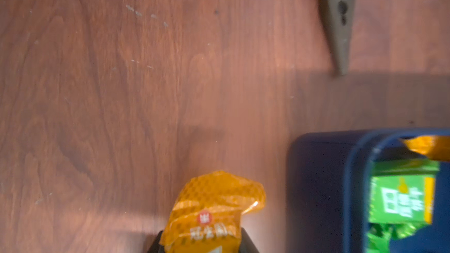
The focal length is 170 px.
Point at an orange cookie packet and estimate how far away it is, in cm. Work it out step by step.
Pixel: (200, 240)
Edge pixels: (169, 218), (239, 244)
Apparent span = √((239 - 169)² + (244 - 218)²) = 75 px
Actual span ≈ 3.0 cm
Distance = focal length × actual span / apparent span = 170 × 3.0 / 75 = 6.8 cm
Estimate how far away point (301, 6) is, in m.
0.141
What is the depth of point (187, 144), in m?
0.133
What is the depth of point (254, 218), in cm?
13.5
